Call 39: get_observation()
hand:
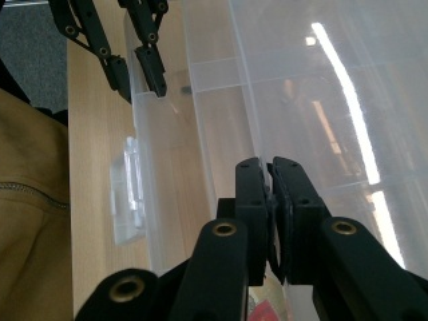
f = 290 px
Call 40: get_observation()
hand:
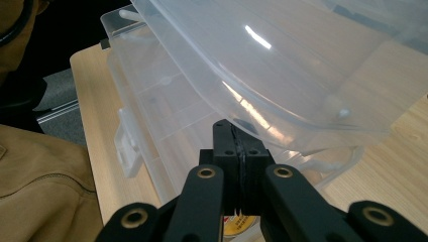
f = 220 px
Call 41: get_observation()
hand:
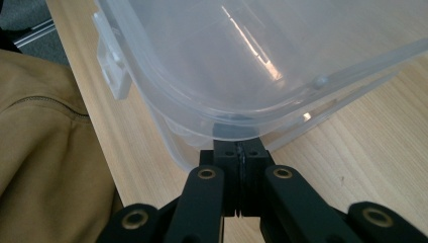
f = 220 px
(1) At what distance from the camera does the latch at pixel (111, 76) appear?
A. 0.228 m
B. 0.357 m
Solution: A. 0.228 m
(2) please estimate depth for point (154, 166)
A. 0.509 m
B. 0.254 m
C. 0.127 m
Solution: B. 0.254 m
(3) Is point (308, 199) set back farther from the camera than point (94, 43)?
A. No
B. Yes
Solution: A. No
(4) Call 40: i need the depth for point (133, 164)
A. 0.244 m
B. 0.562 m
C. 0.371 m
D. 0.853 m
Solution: A. 0.244 m
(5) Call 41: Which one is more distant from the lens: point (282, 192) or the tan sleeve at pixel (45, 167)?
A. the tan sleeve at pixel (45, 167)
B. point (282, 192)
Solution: A. the tan sleeve at pixel (45, 167)
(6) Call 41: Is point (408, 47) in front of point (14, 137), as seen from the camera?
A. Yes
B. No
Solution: B. No
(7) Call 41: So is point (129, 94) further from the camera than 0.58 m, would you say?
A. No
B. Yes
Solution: A. No
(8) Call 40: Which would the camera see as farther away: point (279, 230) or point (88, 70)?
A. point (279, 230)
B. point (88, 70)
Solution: B. point (88, 70)
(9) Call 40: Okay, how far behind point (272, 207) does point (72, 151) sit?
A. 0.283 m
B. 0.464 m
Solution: A. 0.283 m
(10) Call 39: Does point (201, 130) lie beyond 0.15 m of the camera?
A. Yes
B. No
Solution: A. Yes
